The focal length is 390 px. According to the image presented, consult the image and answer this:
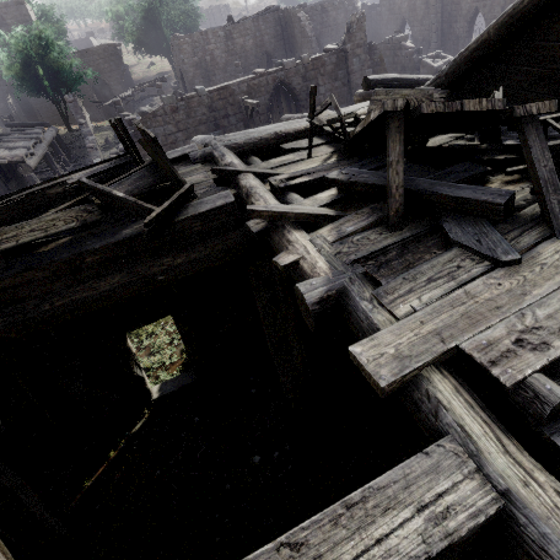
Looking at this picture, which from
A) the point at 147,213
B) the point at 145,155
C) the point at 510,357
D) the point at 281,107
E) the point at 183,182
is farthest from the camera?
the point at 281,107

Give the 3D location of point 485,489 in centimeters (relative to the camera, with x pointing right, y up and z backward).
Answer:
(100, -100, -196)

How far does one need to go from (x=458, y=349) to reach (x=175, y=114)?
17656 millimetres

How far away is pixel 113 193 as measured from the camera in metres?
4.61

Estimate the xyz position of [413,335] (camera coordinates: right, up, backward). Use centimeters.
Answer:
(89, -36, -262)

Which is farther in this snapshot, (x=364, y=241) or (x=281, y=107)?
(x=281, y=107)

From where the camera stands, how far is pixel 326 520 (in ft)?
6.61

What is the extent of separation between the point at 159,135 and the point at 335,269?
16.4m

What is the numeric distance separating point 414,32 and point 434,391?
4024cm

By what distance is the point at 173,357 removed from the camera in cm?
1123

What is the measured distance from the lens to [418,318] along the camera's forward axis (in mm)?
2727

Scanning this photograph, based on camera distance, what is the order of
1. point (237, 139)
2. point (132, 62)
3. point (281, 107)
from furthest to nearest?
point (132, 62)
point (281, 107)
point (237, 139)

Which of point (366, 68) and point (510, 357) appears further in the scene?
point (366, 68)

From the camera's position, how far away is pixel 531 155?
10.3ft

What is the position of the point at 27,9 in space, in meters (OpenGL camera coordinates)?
(-21.14, 22.84, -31.93)

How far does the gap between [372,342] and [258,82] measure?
18.1 m

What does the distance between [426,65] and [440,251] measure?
75.1 ft

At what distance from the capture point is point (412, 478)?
6.80ft

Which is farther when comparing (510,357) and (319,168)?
(319,168)

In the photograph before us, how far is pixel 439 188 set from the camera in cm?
362

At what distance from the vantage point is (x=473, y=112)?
330cm

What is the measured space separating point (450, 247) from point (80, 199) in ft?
15.4

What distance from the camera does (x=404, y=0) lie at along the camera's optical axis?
1279 inches
